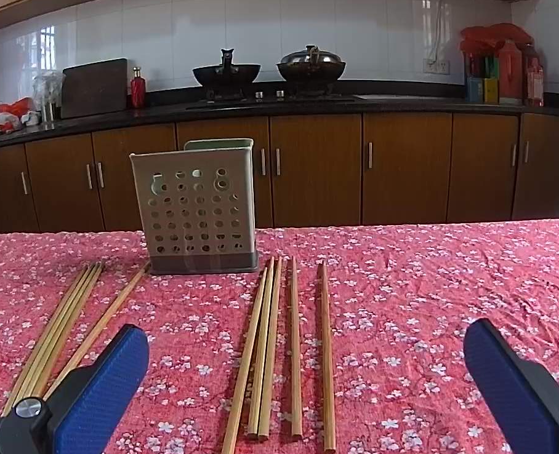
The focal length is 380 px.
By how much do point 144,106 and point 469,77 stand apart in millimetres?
1843

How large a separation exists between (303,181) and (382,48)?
1.009 m

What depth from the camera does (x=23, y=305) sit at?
36.5 centimetres

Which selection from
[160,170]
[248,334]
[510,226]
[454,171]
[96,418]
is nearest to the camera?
[96,418]

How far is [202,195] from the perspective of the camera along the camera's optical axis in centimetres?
40.7

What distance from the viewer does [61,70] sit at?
1.834m

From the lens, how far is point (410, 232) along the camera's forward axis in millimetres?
536

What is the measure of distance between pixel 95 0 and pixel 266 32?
1060mm

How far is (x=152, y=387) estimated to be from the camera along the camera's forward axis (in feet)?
0.860

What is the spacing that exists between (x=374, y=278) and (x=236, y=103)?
1.311 metres

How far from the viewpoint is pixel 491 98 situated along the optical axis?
1.793 meters

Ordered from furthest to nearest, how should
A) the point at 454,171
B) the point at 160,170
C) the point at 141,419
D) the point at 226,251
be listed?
the point at 454,171
the point at 226,251
the point at 160,170
the point at 141,419

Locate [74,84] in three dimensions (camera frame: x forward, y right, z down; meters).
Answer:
(1.846, -1.194, -0.801)

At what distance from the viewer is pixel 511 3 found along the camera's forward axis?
5.957 ft

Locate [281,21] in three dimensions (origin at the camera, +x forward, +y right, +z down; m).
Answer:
(1.862, -0.004, -1.121)

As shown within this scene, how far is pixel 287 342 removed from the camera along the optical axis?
0.316 metres

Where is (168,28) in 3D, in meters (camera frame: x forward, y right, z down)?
(1.844, -0.631, -1.090)

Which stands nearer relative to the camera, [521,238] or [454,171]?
[521,238]

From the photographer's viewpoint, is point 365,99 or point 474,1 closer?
point 365,99

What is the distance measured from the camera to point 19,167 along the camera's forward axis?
58.57 inches

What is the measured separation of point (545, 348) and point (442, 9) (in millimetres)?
2250

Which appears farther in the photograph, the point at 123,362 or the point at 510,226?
the point at 510,226

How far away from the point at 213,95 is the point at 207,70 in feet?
0.497
